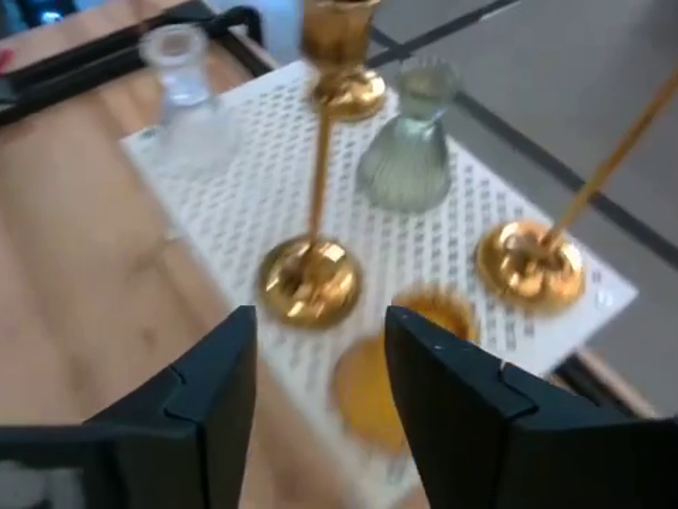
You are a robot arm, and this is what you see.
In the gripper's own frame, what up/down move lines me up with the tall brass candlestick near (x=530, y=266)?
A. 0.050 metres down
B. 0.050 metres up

A.

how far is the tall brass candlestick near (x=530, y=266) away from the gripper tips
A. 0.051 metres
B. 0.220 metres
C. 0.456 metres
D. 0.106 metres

B.

